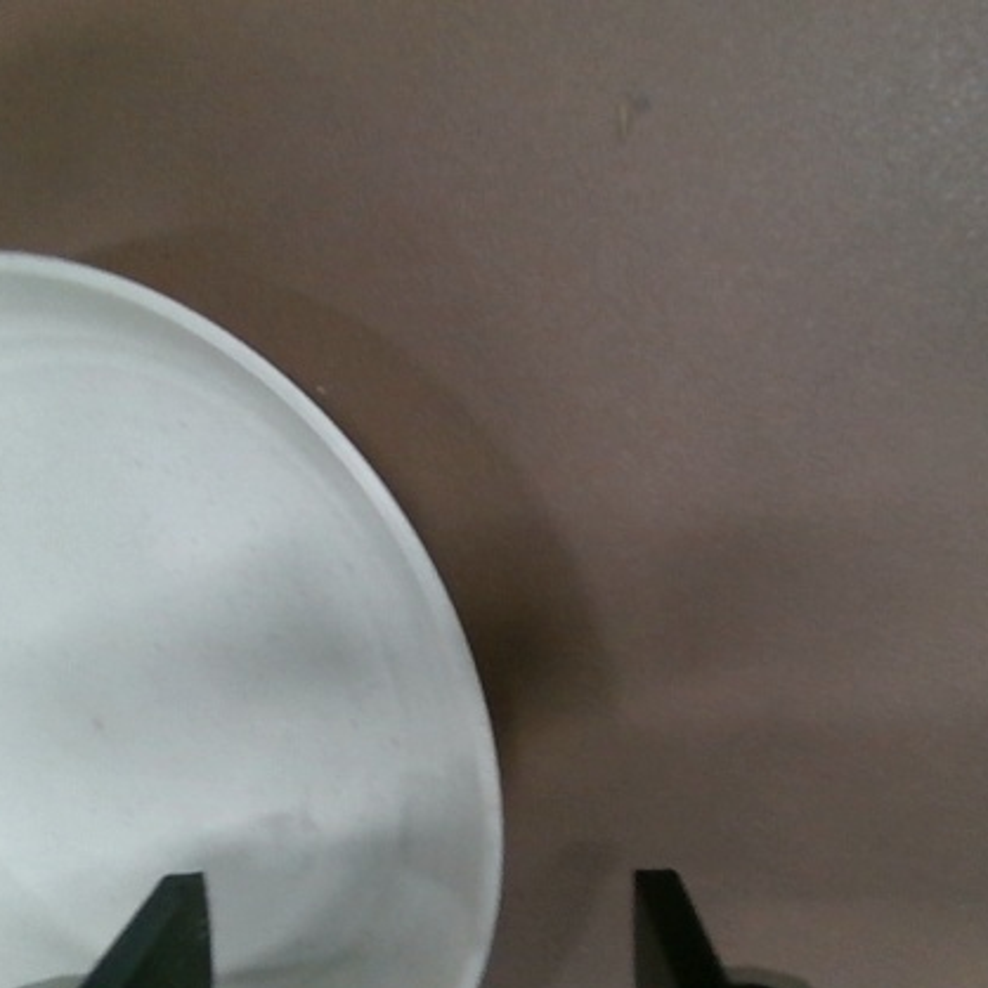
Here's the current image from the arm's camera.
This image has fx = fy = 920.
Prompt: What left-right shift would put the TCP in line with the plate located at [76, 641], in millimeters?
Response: 77 to the left

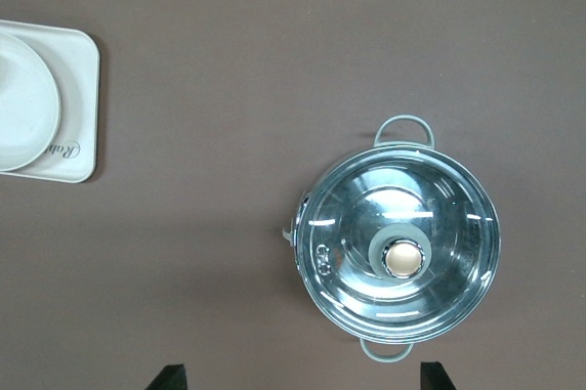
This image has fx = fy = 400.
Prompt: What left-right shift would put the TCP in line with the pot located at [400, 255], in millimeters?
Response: 87 to the right

